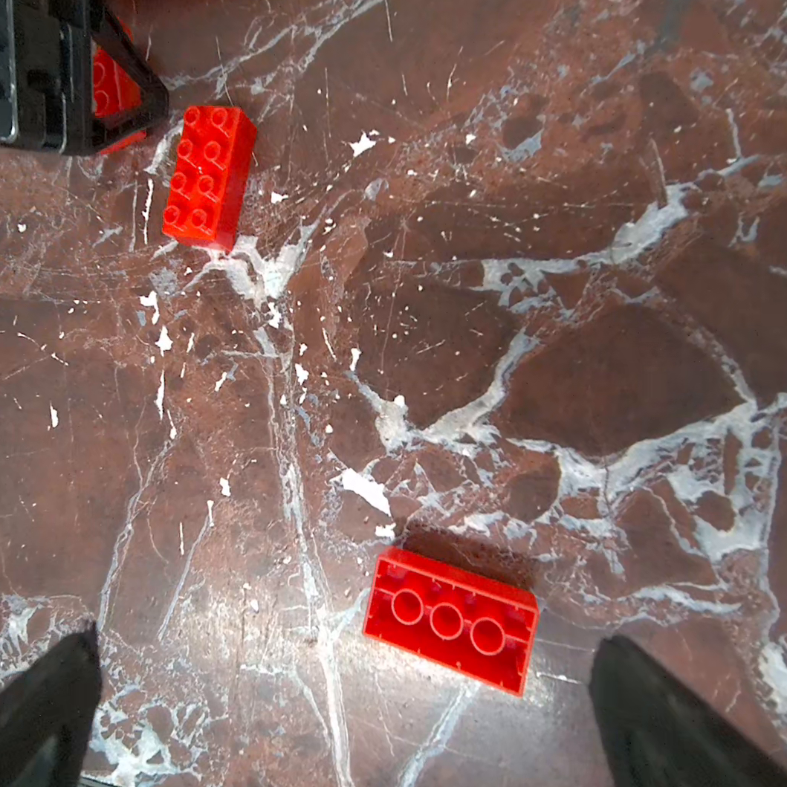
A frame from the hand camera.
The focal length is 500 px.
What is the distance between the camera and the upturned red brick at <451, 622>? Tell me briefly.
Estimated at 20.3 cm.

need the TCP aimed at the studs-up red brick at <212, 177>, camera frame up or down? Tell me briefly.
Move the hand up.

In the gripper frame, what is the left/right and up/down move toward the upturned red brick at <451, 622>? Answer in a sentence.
Move the gripper 4.4 cm to the right and 8.8 cm down.

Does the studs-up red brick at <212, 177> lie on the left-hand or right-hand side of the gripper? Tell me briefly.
I'd say left.

